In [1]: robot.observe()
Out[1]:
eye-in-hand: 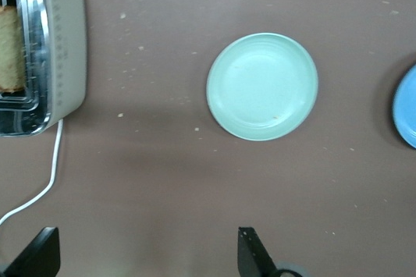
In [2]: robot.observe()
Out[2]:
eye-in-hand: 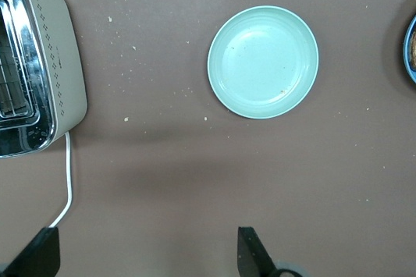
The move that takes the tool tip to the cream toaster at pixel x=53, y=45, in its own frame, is 15.2 centimeters left, 14.3 centimeters up and 27.1 centimeters forward.
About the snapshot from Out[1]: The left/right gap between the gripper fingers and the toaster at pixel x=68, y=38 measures 14.0 centimeters left.
